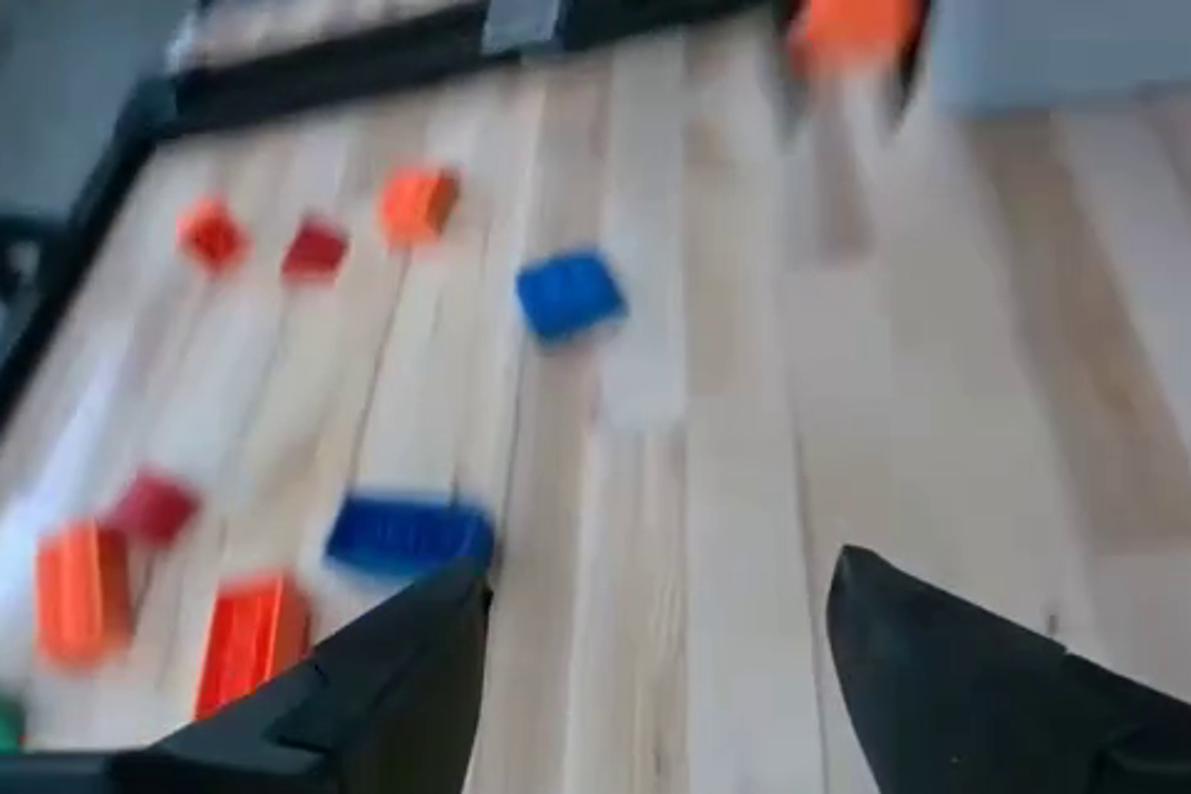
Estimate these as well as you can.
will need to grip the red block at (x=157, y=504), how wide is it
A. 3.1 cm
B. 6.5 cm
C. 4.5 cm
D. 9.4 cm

A

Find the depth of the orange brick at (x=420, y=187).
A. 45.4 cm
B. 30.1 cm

A

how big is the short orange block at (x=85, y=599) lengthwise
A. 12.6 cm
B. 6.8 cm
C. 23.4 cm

B

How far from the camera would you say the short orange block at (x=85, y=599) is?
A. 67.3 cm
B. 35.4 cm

B

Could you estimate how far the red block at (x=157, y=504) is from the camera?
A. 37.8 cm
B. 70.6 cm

A

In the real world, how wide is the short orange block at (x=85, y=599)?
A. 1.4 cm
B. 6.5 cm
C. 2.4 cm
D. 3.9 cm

D

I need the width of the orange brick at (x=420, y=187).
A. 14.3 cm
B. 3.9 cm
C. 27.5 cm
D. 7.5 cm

B

